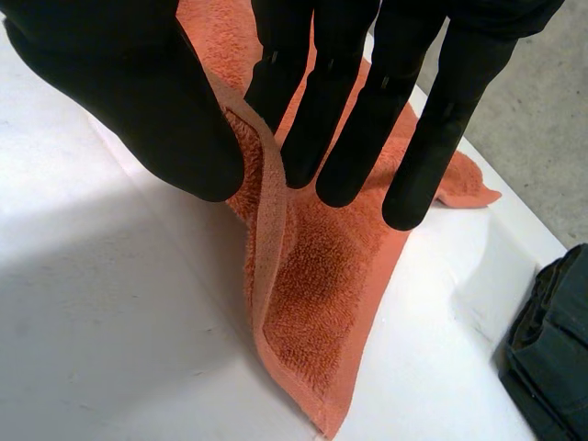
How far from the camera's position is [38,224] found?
12.3 cm

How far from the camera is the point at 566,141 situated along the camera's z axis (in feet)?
1.648

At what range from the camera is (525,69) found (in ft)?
1.659

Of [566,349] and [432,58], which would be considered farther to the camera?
[432,58]

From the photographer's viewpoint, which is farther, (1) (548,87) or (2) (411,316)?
(1) (548,87)

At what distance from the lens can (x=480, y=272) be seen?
299mm

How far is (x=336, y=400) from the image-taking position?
0.483 ft

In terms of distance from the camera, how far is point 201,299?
0.462 feet

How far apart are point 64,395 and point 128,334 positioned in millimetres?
23

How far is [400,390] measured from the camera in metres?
0.176

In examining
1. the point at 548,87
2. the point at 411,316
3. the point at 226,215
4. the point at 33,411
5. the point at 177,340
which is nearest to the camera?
the point at 33,411

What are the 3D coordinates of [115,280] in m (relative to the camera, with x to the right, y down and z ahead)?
(-0.062, 0.022, 0.126)

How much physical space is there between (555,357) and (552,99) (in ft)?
1.426

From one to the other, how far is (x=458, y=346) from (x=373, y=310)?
0.250ft

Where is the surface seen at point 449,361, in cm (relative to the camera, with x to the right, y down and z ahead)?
(9.2, 8.4, 20.9)

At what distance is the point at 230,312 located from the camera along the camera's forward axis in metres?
0.144

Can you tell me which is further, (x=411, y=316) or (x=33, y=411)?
(x=411, y=316)

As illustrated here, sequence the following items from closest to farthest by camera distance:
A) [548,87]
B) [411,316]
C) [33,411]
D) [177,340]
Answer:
[33,411]
[177,340]
[411,316]
[548,87]

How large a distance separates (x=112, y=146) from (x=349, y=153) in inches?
4.08

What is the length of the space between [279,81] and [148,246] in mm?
80

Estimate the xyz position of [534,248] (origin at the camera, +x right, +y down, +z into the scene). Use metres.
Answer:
(0.289, 0.037, 0.426)

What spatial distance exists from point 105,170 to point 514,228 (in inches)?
17.52

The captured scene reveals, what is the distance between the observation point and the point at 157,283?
0.135 m
